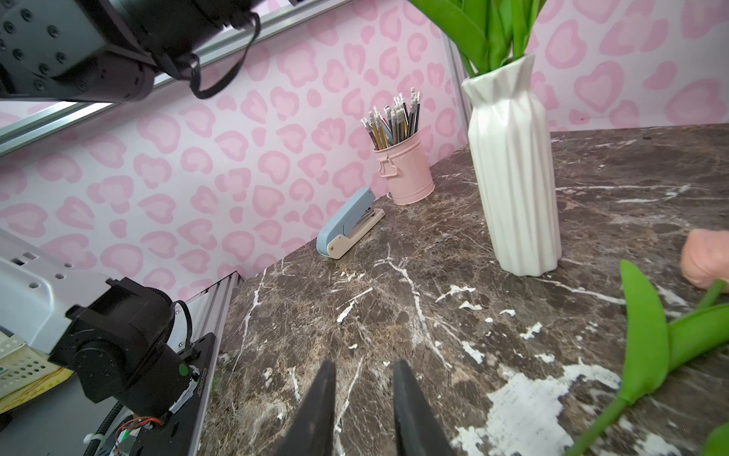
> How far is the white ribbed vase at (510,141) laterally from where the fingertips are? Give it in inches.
4.5 right
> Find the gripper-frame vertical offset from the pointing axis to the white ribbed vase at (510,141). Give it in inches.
2.2 up
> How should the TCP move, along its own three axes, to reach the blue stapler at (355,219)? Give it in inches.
0.6 left, 4.3 down and 14.5 forward
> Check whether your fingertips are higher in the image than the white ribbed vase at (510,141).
no
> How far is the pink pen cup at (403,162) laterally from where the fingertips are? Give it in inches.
2.9 right
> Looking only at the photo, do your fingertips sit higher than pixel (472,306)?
no
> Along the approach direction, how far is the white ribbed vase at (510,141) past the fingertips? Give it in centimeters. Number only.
14.4
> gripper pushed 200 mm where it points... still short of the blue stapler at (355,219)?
yes
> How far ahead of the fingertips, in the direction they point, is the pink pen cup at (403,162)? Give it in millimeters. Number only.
415
